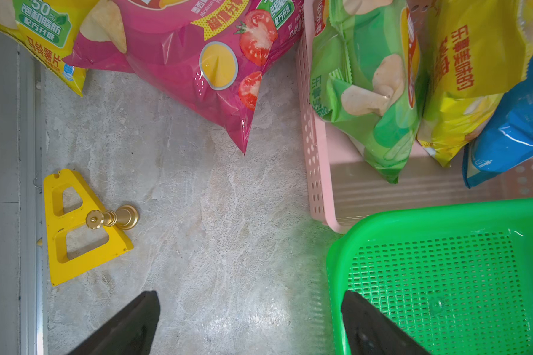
If the gripper was sweeping leftward in the camera view to line up with the gold knob and stopped now, which describes its error, overshot or stopped short?

stopped short

If the arm reached for the image centre instead of the gold knob, which way would it be off from the gold knob, right or left?

right

